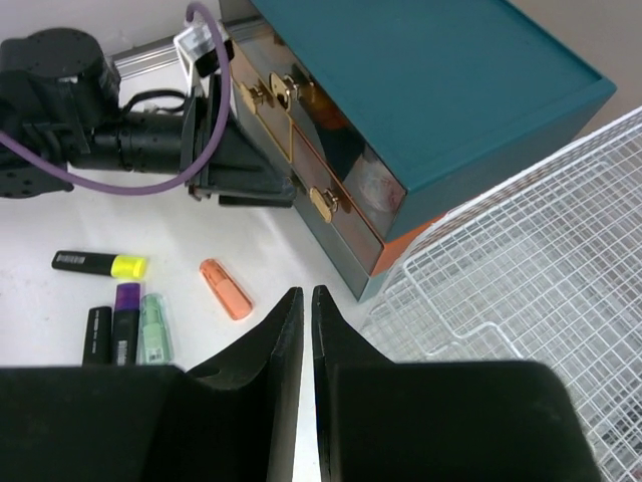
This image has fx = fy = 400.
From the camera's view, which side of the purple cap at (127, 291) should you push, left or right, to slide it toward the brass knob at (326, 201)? left
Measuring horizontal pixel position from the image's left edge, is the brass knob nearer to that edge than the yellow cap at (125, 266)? no
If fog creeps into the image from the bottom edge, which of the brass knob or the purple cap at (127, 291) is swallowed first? the purple cap
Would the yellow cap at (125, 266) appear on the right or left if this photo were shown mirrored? right
